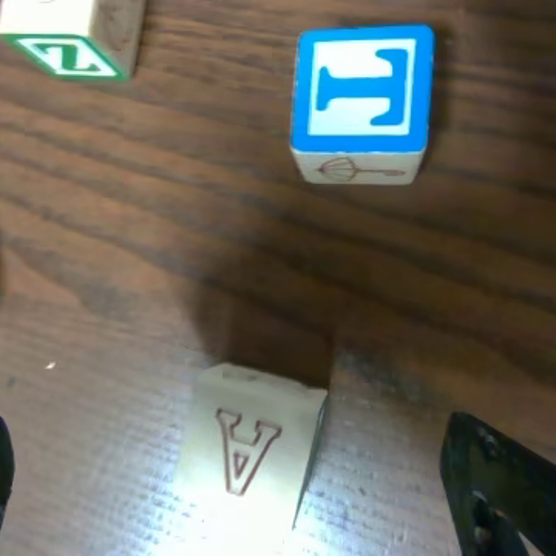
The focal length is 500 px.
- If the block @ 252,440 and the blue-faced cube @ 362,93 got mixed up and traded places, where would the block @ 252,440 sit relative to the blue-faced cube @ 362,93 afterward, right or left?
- Right.
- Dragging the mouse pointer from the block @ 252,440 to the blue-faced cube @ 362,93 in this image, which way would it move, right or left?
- Right.
